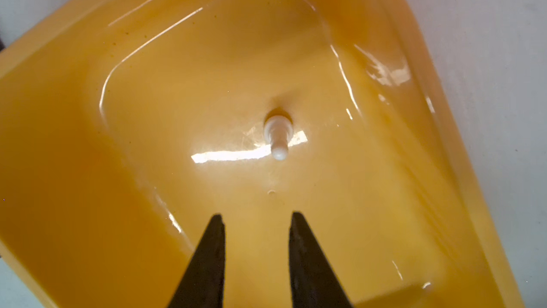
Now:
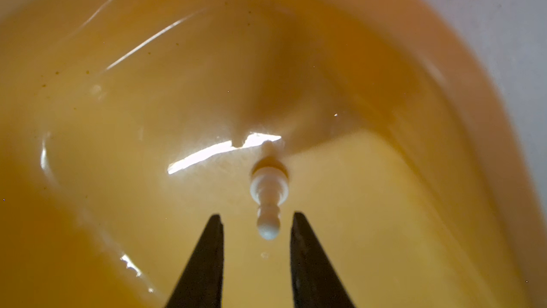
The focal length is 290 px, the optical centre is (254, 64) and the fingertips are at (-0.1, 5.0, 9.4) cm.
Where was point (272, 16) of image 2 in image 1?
out of view
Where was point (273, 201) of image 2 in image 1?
[282, 139]
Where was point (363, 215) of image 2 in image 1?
[349, 155]
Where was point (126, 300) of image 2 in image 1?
[156, 233]
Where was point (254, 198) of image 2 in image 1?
[266, 137]
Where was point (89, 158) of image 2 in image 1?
[136, 109]
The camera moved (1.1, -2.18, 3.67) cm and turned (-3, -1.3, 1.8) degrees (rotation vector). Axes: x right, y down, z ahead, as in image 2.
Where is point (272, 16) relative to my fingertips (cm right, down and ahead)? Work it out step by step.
In image 1: out of view, so can't triangulate
Depth by eye ≈ 9.7 cm
Right of the camera = (x − centre x) × depth ÷ focal length = (272 − 254) × 9.7 ÷ 290 = 0.6 cm
Down from the camera = (y − centre y) × depth ÷ focal length = (16 − 64) × 9.7 ÷ 290 = -1.6 cm
Offset = (right, down, depth) − fingertips = (0.6, -1.6, 9.7) − (-0.1, 5.0, 9.4) = (0.7, -6.6, 0.3) cm
Would closing now pinch that exact spot? no
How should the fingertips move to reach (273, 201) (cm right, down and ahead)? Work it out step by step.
In image 1: (282, 139)
Lens distortion: small
With the camera's turn undone = (282, 139) rotated by (3, 1.3, -1.8) degrees = (290, 122)
Shift in y = 122 − 201 = -79 px
Pixels from centre = 122 − 64 = 58 px
Depth = (focal length × move down − pixels from centre × move ahead) ÷ shift = (290 × (-2.18) − 58 × 3.67) ÷ (-79) = (-632.2 − 212.86) ÷ (-79) = -845.06 ÷ (-79) = 10.7 cm
Right of the camera ≈ 0.7 cm
Down from the camera ≈ 4.7 cm
Offset = (right, down, depth) − fingertips = (0.7, 4.7, 10.7) − (-0.1, 5.0, 9.4) = (0.8, -0.3, 1.3) cm
Would closing now pinch that exact spot? maybe
